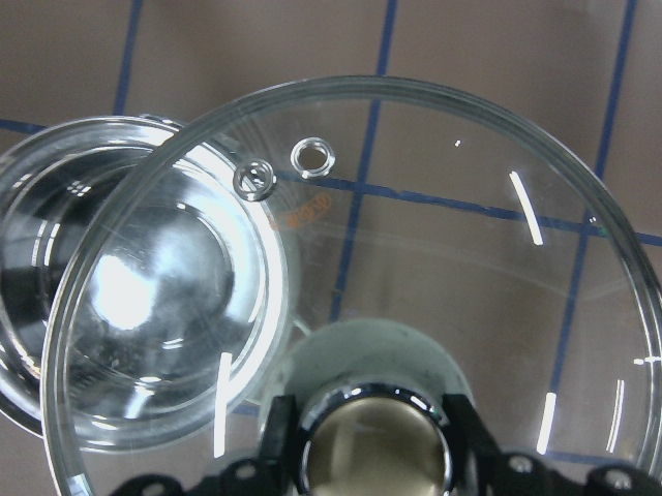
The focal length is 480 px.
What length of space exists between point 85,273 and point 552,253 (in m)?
0.426

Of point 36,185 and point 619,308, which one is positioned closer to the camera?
point 36,185

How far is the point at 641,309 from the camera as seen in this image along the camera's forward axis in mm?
194

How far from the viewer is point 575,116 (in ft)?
1.570

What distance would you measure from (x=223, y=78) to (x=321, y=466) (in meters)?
0.413

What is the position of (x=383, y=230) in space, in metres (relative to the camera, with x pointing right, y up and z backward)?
(0.050, 0.018, -0.468)

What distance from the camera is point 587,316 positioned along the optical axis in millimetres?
481

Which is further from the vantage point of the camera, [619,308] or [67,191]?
[619,308]

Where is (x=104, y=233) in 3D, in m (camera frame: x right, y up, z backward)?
(-0.088, 0.006, -0.187)

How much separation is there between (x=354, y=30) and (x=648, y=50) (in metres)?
0.294

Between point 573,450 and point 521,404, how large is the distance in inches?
2.85

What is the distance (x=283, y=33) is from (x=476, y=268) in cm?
29.4

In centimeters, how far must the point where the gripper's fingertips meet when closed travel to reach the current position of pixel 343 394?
3.6

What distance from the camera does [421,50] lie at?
466 mm

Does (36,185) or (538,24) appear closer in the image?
(36,185)

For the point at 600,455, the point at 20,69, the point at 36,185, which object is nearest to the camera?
the point at 36,185

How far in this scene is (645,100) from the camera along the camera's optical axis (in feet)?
1.575

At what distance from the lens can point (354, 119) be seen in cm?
45.4

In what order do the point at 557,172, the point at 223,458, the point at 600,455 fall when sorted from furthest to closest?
the point at 600,455, the point at 557,172, the point at 223,458

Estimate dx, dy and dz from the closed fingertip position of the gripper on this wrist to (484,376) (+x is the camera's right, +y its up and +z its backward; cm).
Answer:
(14.4, -7.3, -33.1)

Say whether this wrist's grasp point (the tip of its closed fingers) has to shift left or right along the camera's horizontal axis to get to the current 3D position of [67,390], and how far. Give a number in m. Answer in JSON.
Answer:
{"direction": "left", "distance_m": 0.117}

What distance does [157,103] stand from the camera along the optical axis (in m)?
0.460

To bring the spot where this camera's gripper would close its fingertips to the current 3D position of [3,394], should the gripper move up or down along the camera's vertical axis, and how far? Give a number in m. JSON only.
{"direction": "down", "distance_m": 0.054}

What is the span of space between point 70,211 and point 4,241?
0.177ft

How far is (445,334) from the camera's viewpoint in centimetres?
48.1

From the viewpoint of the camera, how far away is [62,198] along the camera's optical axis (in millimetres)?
395

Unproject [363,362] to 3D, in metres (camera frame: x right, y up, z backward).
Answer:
(0.010, -0.034, -0.147)
